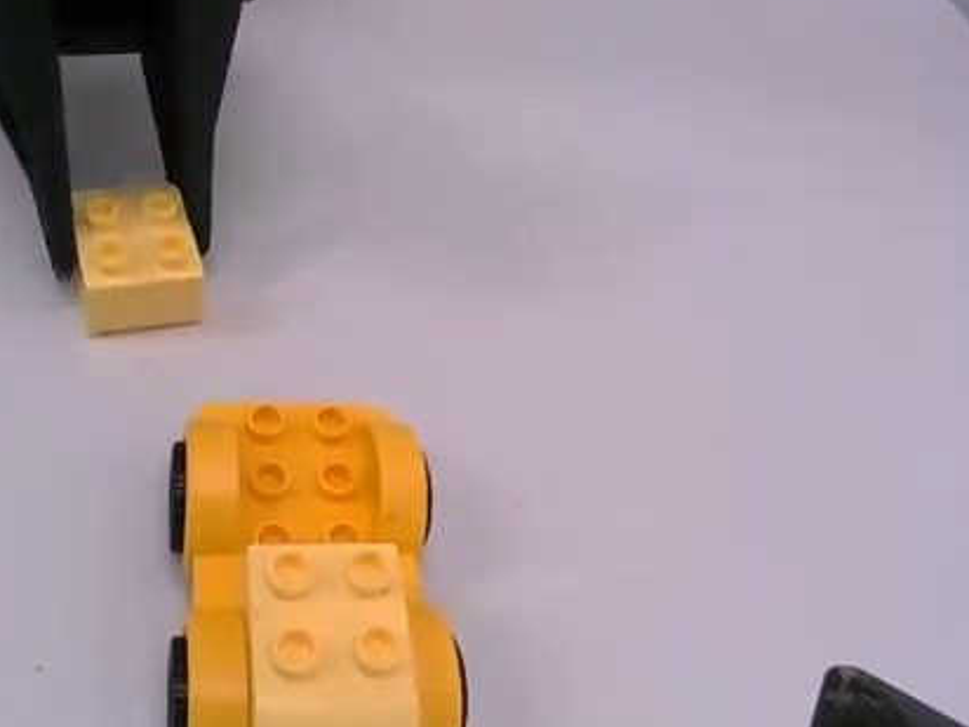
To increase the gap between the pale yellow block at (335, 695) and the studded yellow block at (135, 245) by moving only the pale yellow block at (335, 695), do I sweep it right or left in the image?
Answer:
right
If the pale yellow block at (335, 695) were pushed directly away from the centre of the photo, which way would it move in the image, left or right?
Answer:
left
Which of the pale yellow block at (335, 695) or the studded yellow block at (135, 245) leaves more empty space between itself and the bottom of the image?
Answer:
the studded yellow block
